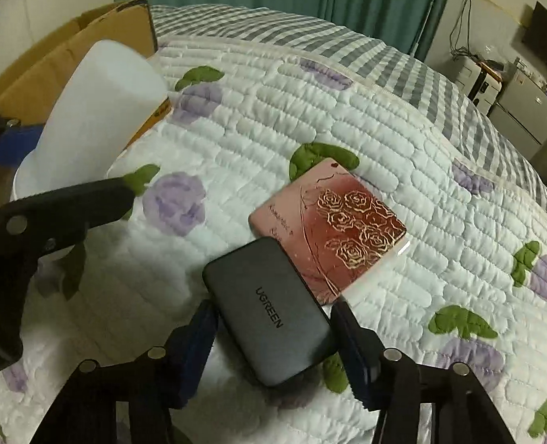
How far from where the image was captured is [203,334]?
88 mm

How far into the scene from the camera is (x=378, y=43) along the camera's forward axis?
0.25 m

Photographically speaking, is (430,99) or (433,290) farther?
(430,99)

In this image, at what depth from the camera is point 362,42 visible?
234 millimetres

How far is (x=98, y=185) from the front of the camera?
6.9cm

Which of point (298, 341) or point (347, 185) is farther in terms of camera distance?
point (347, 185)

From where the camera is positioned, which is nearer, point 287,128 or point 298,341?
point 298,341

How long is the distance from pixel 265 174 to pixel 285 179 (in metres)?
0.01

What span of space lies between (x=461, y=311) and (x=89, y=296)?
0.24m

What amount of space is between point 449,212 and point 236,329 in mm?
158

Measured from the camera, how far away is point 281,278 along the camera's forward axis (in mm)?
109

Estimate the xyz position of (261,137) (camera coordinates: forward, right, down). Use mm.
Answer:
(169, -9, -60)

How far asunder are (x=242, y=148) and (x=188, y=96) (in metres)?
0.08

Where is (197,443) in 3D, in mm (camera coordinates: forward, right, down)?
(86, -40, 114)

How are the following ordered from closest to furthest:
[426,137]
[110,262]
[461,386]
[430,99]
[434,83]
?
[461,386] → [110,262] → [426,137] → [430,99] → [434,83]

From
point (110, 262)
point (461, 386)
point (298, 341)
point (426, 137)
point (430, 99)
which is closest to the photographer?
point (461, 386)

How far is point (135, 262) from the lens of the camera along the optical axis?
0.13m

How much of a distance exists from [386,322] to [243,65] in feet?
0.72

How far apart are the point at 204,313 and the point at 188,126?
0.14m

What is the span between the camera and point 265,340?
0.09m

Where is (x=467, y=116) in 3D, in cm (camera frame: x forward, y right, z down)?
(19.5, 21.3, -12.3)

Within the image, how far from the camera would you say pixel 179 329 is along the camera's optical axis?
0.08 m

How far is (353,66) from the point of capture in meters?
0.19
